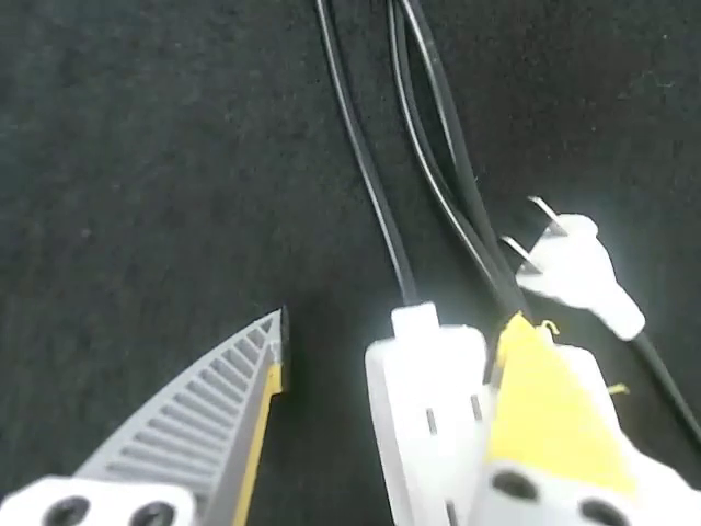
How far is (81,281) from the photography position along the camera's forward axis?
114 mm

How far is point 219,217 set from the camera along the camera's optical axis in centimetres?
11.8

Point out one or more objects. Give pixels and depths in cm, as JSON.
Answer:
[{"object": "white outlet block", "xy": [426, 407], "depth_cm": 10.3}, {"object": "loose two-prong plug", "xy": [572, 269], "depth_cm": 12.6}]

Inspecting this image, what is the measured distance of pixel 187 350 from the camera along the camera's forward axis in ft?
0.387

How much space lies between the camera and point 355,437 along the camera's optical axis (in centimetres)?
12.5

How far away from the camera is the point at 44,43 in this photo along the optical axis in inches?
4.38

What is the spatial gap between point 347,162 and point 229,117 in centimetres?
3.0

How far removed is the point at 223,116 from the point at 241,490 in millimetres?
80

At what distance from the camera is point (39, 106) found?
0.366ft

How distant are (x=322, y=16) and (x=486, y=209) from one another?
62mm

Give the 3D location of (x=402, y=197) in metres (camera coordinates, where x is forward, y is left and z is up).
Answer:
(0.125, -0.016, 0.015)

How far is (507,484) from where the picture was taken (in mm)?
74

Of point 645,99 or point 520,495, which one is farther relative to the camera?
point 645,99

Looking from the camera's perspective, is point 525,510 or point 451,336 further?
point 451,336

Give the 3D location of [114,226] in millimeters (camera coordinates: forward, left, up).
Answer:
(115, 51, 7)

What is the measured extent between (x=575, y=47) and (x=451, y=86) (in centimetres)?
3.6

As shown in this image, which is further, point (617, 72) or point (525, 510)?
point (617, 72)

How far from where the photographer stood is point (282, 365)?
0.111 metres
